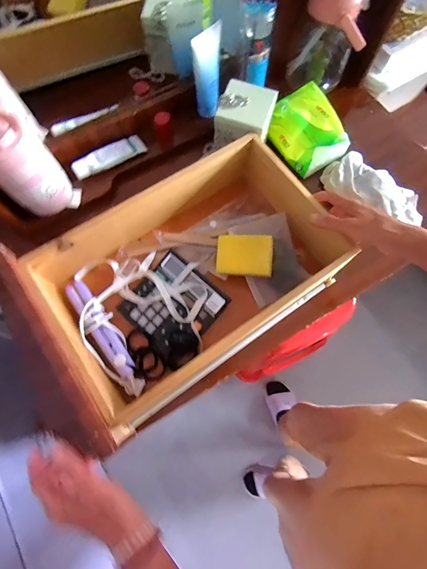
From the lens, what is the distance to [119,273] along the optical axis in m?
0.508

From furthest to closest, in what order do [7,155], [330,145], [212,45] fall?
[330,145]
[212,45]
[7,155]

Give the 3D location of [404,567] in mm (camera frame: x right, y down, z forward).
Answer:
(151, 224, 251)

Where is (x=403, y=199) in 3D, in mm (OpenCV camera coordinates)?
(328, -146, 548)

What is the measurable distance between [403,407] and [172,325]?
33.2 centimetres

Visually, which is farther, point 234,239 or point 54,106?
point 54,106

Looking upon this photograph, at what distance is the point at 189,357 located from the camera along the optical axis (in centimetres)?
47.5

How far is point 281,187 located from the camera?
50.4 cm

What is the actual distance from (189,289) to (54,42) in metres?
0.550

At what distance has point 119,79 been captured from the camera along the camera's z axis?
0.702 m

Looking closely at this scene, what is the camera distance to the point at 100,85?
0.700 m

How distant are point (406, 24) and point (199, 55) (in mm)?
417

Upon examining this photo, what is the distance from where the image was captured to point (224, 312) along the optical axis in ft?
1.655

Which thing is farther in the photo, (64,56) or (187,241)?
(64,56)

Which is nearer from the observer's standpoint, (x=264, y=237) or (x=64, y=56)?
(x=264, y=237)

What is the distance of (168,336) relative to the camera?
0.471 meters

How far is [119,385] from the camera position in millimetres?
449

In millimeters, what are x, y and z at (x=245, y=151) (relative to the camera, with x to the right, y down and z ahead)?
(50, -210, 503)

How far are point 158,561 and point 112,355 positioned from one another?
0.240 metres

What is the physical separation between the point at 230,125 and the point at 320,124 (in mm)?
157

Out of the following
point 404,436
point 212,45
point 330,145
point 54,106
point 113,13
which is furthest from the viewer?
point 54,106

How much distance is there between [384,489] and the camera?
31.6cm

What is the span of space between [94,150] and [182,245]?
0.233 m
